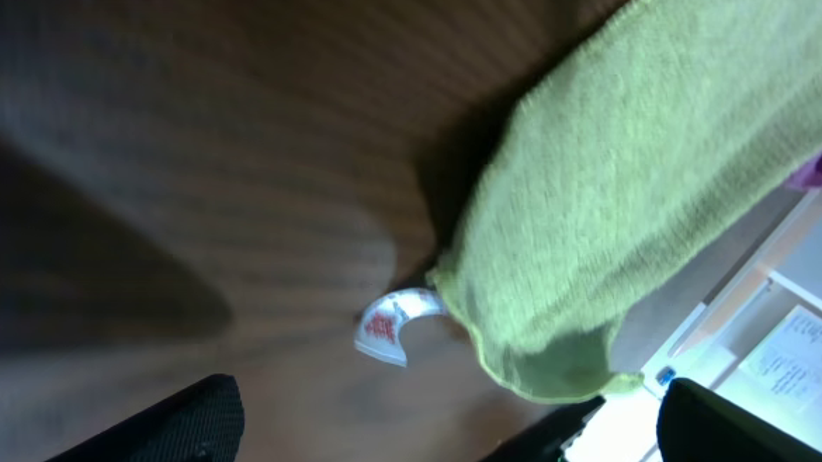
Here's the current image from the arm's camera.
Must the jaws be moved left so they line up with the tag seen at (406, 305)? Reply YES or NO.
YES
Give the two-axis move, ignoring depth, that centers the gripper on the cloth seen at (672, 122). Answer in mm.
About 94 millimeters to the right and 33 millimeters up.
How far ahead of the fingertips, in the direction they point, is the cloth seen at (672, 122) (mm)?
I'd say 119 millimeters.
